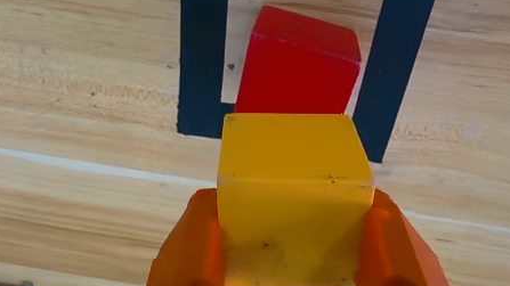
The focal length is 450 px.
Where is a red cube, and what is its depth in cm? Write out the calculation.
Position in the image: (298, 65)
Edge pixels: (246, 57), (356, 81)
Size in pixels = √((356 − 246)² + (81 − 57)²) = 113 px
Real size ≈ 3.9 cm
Depth = focal length × real size / size in pixels = 450 × 3.9 / 113 = 15.5 cm
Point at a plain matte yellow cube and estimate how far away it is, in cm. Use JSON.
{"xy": [294, 195], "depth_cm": 11.7}
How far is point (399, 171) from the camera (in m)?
0.222
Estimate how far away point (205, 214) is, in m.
0.125
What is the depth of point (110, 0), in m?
0.188
